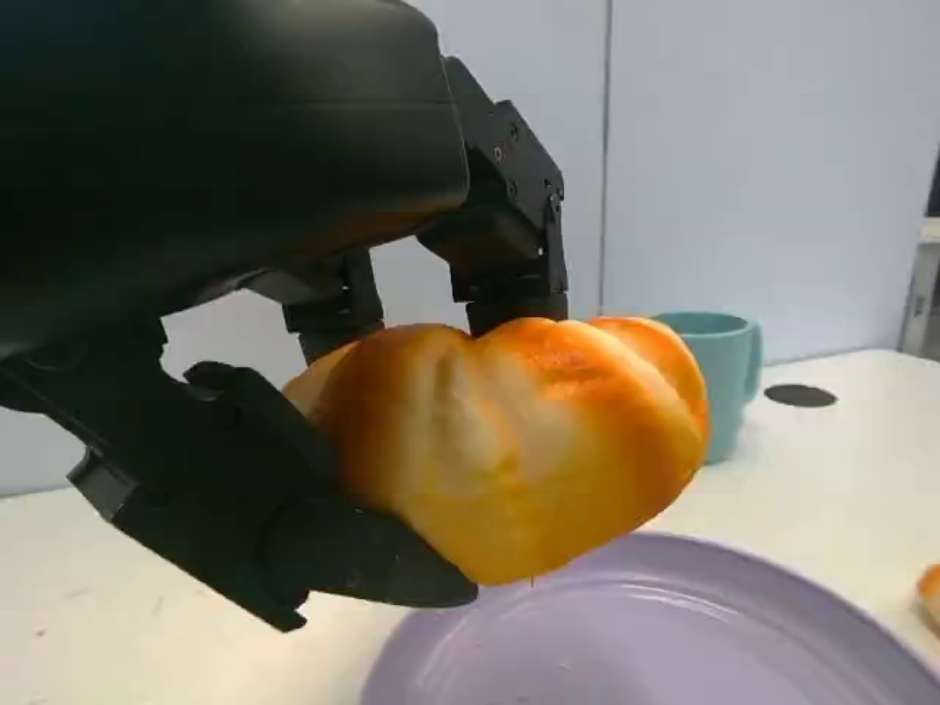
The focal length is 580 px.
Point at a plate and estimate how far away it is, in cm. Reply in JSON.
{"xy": [657, 617], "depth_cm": 27.5}
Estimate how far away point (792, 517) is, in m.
0.365
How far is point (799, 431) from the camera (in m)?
0.494
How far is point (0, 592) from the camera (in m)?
0.331
